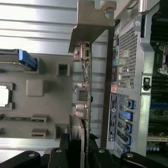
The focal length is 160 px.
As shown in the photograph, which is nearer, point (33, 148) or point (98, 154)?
point (98, 154)

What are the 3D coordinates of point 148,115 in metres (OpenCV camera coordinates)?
(0.098, 0.049, 0.254)

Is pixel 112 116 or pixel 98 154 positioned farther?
pixel 112 116

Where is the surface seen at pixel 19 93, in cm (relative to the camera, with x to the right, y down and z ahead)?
(-15.9, 2.4, 38.6)

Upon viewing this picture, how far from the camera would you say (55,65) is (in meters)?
0.398

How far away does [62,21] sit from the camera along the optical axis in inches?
15.86

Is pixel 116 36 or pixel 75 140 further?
pixel 116 36

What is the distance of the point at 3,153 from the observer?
386mm

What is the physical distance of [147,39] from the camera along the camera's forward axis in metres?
0.268

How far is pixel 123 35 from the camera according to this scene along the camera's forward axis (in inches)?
13.62

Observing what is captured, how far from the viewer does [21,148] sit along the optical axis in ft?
1.284

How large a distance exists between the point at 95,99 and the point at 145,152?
186 millimetres

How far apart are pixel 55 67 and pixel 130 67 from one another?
0.597ft

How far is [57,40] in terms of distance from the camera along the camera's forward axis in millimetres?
402

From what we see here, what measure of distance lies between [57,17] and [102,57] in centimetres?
15.0

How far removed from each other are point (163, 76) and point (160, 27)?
119 mm

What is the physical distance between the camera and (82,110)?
0.141 meters
